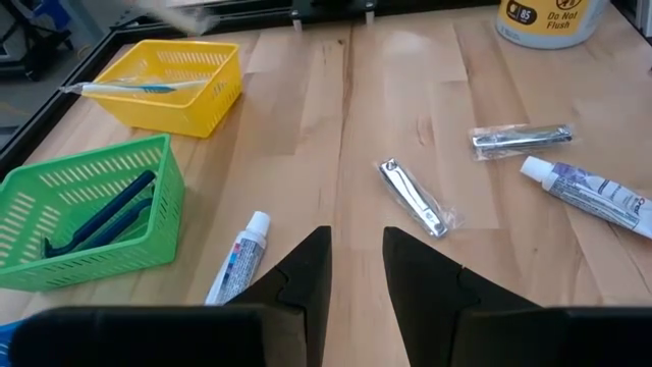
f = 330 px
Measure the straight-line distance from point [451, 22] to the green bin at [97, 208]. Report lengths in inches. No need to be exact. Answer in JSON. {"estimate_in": 19}
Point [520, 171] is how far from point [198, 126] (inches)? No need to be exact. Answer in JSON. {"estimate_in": 12}
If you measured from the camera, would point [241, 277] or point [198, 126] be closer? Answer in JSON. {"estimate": "point [241, 277]"}
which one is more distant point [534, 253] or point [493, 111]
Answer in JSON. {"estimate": "point [493, 111]"}
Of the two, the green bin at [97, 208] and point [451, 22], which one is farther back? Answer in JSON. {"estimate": "point [451, 22]"}
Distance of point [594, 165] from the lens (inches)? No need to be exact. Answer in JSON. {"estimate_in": 11}
